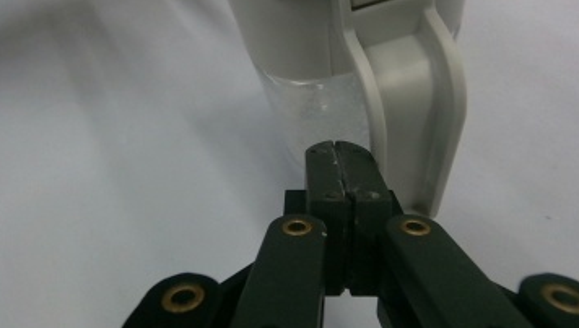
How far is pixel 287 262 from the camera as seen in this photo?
6.3 cm

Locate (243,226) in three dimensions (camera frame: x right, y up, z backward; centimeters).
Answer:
(-2.1, -2.8, -16.2)

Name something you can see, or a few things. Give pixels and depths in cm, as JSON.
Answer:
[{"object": "curved cream handle", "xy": [417, 98], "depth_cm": 10.6}]

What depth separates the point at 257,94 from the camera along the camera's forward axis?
0.199 metres

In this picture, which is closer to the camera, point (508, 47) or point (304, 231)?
point (304, 231)

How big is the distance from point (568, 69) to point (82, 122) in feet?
0.883

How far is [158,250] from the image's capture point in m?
0.166

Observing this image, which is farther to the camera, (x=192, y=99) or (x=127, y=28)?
(x=127, y=28)

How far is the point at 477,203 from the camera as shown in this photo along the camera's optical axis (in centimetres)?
14.4

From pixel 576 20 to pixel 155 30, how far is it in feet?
0.846

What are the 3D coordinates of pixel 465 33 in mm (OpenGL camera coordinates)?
(99, 73, -190)

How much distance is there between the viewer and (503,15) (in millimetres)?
191

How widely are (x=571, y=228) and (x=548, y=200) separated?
0.50 inches

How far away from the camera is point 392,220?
0.243ft

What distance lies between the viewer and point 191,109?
204 mm

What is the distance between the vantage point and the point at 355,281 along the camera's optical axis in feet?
0.259

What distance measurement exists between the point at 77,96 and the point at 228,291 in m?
0.218

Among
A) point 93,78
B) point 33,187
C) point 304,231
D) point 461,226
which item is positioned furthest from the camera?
point 93,78
